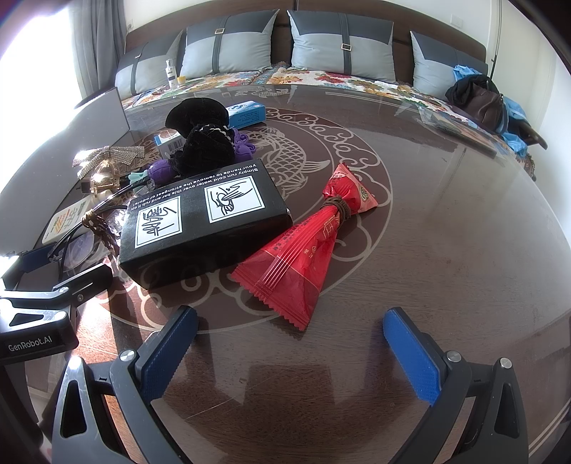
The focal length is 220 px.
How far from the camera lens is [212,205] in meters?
0.116

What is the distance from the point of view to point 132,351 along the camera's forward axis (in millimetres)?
64

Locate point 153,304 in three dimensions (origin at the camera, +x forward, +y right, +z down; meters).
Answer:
(0.116, -0.085, 0.037)

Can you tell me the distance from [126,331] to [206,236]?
0.086 meters

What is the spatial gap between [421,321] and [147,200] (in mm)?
188

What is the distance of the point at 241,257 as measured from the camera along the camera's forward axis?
0.422 ft

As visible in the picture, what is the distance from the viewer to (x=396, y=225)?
0.153 m

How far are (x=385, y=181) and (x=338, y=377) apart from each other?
16.8cm

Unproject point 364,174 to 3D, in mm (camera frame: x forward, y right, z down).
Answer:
(190, 70, -65)

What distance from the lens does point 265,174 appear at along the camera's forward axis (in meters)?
0.132

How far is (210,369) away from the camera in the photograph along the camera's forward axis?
0.315ft

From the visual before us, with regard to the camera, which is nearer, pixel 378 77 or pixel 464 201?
pixel 464 201

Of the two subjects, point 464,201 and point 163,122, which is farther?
point 163,122

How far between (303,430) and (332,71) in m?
1.241

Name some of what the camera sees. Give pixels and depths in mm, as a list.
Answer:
- black box (203, 218): 111 mm

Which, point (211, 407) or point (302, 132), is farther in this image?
point (302, 132)

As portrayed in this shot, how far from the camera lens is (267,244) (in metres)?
0.114

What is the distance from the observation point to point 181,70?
859 millimetres
